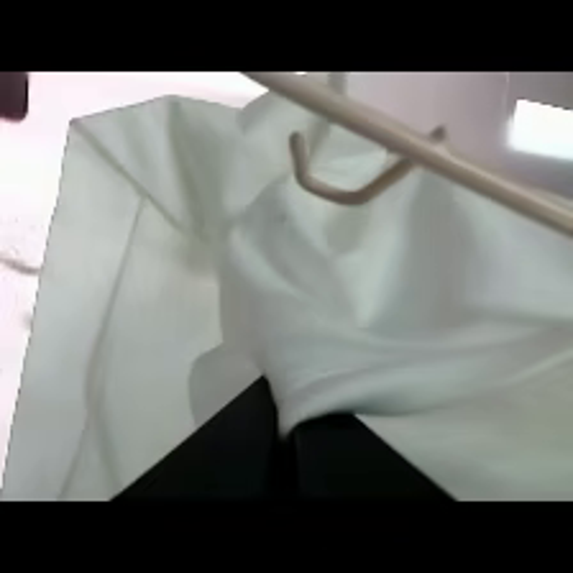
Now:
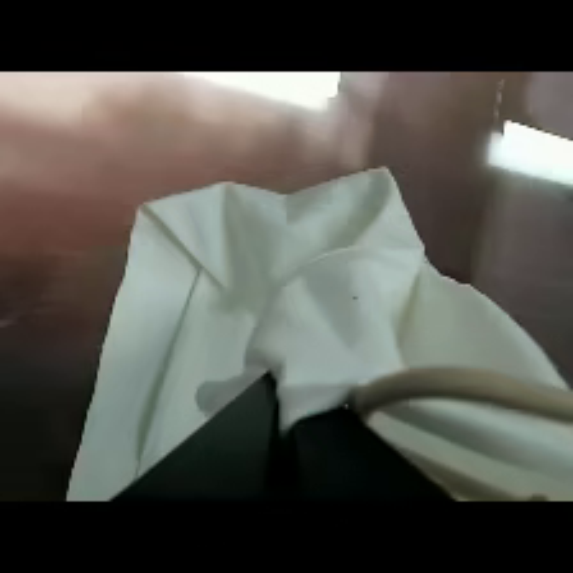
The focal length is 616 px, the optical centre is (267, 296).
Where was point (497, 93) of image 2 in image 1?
out of view
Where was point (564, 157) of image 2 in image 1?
out of view
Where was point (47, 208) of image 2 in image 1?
out of view
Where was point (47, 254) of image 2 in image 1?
out of view
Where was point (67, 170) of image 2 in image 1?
out of view
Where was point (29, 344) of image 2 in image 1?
out of view
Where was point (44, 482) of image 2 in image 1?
out of view
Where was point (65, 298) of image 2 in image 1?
out of view
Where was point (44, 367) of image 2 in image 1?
out of view
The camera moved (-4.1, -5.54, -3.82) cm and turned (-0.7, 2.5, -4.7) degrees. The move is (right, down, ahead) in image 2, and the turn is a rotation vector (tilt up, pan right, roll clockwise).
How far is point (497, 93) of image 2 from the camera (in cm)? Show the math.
In image 1: out of view, so can't triangulate
Depth by eye ~ 45.3 cm
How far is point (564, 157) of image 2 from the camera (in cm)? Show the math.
In image 1: out of view, so can't triangulate
Depth by eye ~ 48.2 cm
